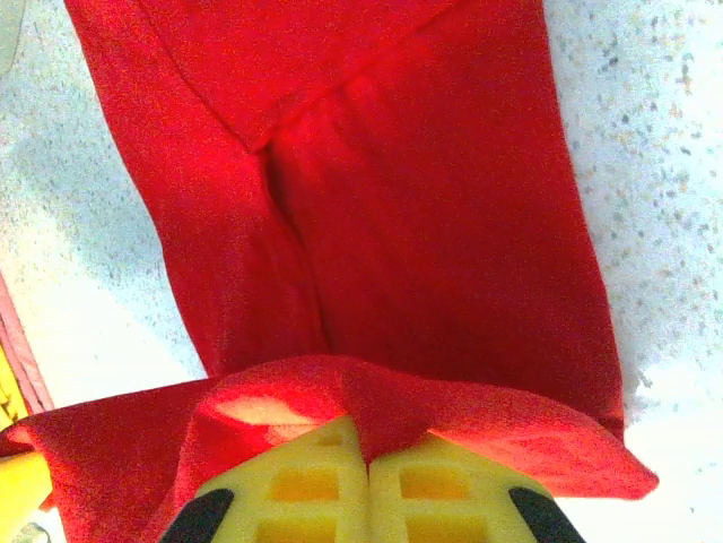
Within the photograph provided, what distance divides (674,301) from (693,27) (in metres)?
0.092

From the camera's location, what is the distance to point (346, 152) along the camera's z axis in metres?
0.202

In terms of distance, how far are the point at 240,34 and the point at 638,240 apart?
19.4cm

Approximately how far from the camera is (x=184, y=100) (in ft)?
0.771

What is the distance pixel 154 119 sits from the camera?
24.9 centimetres

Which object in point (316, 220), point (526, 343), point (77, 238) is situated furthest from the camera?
point (77, 238)

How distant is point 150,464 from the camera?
0.597 feet

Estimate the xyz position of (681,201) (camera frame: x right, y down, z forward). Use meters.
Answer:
(0.112, -0.026, 0.154)

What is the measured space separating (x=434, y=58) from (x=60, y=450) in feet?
0.707

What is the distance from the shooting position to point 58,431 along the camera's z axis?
0.176 m

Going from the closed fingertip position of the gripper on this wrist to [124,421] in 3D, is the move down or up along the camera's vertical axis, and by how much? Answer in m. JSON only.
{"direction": "down", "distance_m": 0.026}

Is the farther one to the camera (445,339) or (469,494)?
(445,339)

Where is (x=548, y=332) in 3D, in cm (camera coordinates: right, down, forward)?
(7.6, 2.3, 18.2)

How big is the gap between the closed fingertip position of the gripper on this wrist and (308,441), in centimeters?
1.9

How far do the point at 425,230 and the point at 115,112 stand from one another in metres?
0.207

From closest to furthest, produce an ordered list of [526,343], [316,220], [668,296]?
[668,296]
[526,343]
[316,220]

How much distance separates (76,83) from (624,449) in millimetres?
361

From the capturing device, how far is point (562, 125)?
0.162m

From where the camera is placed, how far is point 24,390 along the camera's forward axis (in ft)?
1.330

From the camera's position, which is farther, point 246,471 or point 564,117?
point 564,117

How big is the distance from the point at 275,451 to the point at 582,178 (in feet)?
0.492

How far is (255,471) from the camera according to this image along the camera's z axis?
0.223 feet

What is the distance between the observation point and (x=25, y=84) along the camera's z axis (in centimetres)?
31.1

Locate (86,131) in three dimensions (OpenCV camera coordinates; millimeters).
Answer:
(-185, -97, 293)

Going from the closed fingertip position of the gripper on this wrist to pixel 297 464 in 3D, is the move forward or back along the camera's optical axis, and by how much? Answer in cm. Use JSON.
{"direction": "back", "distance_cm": 2.2}

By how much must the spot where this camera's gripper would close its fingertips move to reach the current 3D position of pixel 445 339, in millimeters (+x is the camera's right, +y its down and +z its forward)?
(36, -5, 110)

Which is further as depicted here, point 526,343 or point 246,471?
point 526,343
